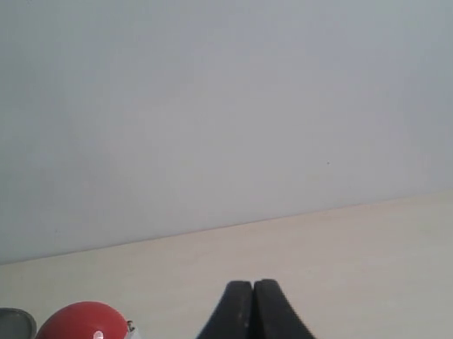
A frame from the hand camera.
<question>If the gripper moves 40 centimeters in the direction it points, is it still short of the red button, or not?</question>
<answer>no</answer>
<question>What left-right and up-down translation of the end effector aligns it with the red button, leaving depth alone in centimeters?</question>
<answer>I'd say 15.6 centimeters to the left and 19.6 centimeters down.</answer>
